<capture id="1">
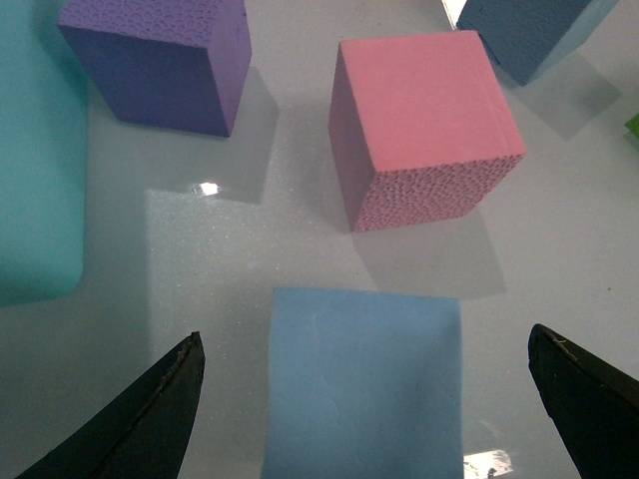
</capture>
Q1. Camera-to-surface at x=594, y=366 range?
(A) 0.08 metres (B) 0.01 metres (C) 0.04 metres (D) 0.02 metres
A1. (A)

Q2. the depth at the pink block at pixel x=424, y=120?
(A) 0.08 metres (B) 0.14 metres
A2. (B)

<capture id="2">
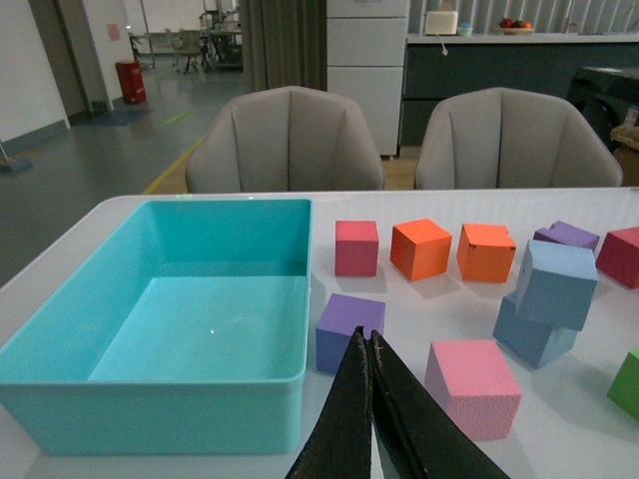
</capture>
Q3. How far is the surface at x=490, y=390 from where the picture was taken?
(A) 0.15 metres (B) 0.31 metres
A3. (B)

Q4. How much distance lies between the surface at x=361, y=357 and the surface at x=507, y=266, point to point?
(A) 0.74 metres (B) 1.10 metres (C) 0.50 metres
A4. (C)

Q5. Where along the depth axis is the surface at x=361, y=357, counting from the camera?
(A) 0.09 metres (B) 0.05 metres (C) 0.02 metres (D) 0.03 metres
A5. (A)

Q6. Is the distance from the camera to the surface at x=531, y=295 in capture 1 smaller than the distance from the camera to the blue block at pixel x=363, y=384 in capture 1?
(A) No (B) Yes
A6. (A)

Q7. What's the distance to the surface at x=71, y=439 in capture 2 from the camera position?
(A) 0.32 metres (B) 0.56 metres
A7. (A)

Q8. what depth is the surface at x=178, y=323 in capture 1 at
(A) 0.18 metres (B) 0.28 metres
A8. (A)

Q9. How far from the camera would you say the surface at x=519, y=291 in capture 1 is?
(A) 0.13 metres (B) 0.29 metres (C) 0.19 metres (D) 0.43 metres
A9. (C)

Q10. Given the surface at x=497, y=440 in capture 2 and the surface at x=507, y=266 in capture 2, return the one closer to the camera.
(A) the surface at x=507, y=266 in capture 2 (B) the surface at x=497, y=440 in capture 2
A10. (B)

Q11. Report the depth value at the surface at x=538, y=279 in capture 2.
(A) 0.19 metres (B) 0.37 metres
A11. (B)

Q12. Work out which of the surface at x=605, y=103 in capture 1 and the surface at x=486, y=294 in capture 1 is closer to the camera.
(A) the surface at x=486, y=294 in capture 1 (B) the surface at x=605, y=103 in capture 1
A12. (A)

